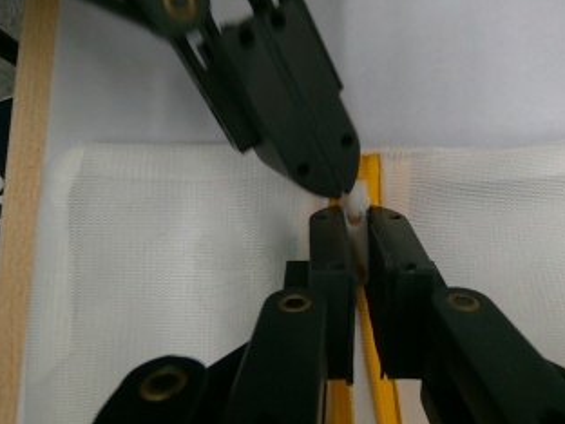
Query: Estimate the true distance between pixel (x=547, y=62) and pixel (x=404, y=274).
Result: 10.8 centimetres
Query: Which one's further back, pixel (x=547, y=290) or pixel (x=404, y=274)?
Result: That's pixel (x=547, y=290).
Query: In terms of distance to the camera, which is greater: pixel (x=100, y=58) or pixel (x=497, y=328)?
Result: pixel (x=100, y=58)
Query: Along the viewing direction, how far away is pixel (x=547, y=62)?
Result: Somewhere near 12.2 centimetres.
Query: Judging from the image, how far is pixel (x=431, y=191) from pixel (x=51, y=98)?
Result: The distance is about 11.5 centimetres.
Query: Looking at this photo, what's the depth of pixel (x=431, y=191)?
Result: Roughly 11.5 centimetres.
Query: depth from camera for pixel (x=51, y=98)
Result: Maybe 12.1 centimetres.
